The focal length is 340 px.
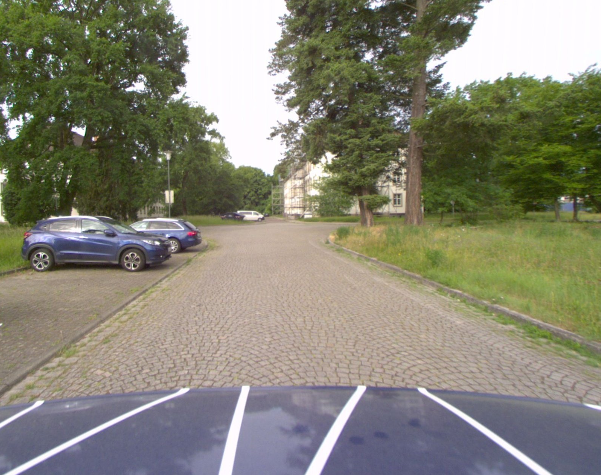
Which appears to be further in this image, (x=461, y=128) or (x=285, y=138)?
(x=285, y=138)

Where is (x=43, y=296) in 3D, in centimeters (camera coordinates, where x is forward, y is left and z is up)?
(679, 559, -130)

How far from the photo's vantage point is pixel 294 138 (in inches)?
1042

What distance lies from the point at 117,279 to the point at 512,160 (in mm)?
29476

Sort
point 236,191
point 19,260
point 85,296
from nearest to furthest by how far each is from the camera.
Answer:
1. point 85,296
2. point 19,260
3. point 236,191

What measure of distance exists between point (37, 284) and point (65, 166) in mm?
20684

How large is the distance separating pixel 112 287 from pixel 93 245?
6.18ft

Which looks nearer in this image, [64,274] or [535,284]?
[535,284]

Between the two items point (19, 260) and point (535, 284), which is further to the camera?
point (19, 260)

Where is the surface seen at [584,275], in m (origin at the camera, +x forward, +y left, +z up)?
(8.22, -5.75, -0.75)

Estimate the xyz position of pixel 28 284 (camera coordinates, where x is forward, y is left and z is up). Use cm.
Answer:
(773, 682, -121)

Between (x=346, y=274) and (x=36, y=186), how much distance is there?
90.2 ft

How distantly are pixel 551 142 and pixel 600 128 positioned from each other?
117 inches

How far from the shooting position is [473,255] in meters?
10.2

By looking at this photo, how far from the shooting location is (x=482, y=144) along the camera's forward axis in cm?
1955

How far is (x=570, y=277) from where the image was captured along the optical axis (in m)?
7.76

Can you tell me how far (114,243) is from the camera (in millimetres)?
8956

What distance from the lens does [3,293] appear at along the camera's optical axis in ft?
22.8

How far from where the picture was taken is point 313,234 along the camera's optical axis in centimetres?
2531

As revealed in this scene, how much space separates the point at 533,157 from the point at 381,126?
43.1ft

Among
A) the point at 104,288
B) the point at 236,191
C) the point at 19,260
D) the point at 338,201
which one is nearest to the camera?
the point at 104,288

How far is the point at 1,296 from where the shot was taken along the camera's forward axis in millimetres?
6692

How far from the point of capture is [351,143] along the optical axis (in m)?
20.8
